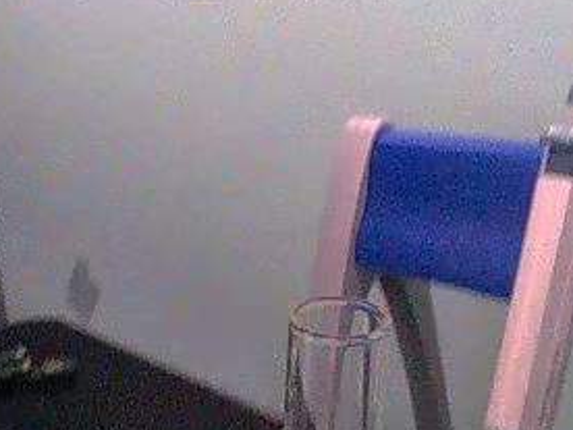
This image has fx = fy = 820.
Q: Quick sanity check: the point at (x=90, y=73) more than 50 cm out from the camera? Format: JSON
A: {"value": true}
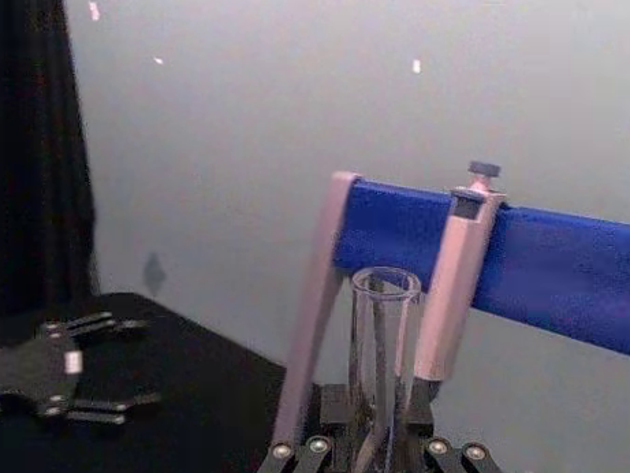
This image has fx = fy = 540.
Q: Quick sanity check: the point at (x=403, y=67) more than 38 cm out from the camera? Format: JSON
A: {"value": true}
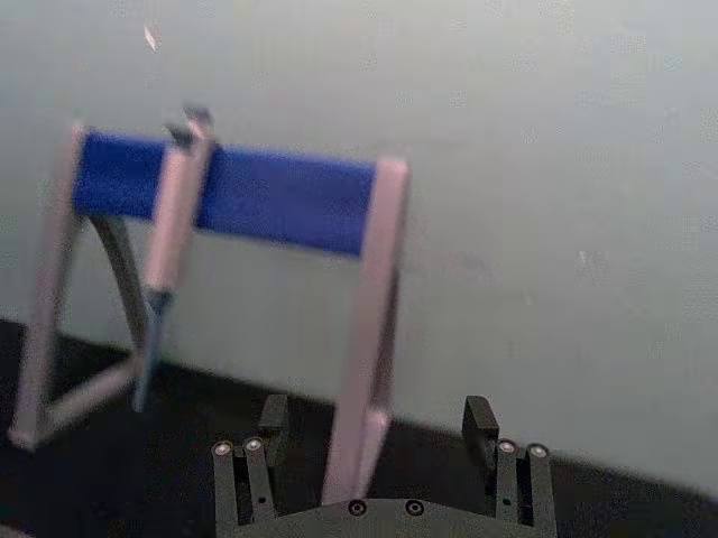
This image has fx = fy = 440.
Q: Quick sanity check: the point at (x=360, y=415) more than 20 cm out from the camera? Format: JSON
A: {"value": true}
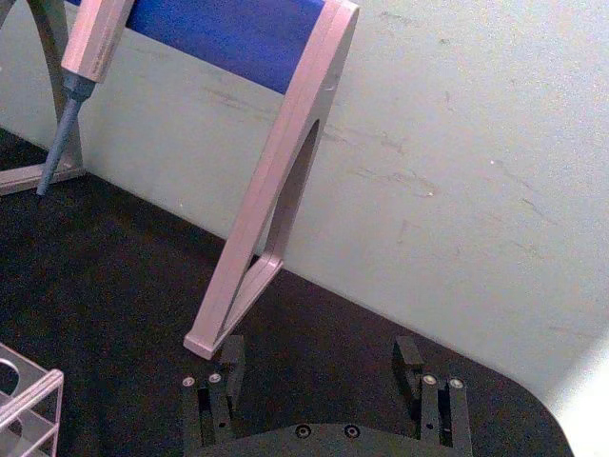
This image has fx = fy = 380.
Q: Quick sanity check: the point at (x=54, y=47) more than 90 cm out from the camera? Format: JSON
A: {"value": false}
